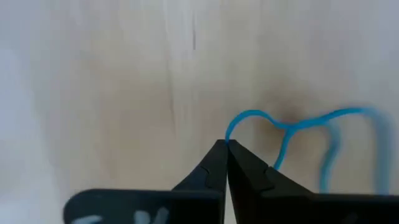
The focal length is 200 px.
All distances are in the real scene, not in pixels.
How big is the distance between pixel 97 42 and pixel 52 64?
0.032 m

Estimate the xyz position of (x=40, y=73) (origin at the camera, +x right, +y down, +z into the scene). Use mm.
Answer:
(-95, -24, 118)

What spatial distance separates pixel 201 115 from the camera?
11.5 cm

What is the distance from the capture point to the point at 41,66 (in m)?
0.117

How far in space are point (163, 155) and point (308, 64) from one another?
0.314ft

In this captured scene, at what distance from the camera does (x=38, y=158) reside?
13.6cm

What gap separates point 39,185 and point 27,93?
6.7cm

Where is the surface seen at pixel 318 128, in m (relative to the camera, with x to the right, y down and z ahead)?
(0.064, 0.008, 0.109)

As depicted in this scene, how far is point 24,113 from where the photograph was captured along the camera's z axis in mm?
127

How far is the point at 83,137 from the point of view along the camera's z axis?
12.7 cm

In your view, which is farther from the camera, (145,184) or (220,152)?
(145,184)

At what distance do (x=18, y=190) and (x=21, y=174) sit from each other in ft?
0.049

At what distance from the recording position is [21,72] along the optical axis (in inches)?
4.70

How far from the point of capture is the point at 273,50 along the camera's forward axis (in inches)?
3.98

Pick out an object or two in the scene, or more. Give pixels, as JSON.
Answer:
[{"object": "blue rubber band", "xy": [293, 124]}]

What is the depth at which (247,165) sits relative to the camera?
0.075 meters

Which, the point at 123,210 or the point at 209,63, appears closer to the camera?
the point at 123,210

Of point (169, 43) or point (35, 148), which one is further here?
point (35, 148)
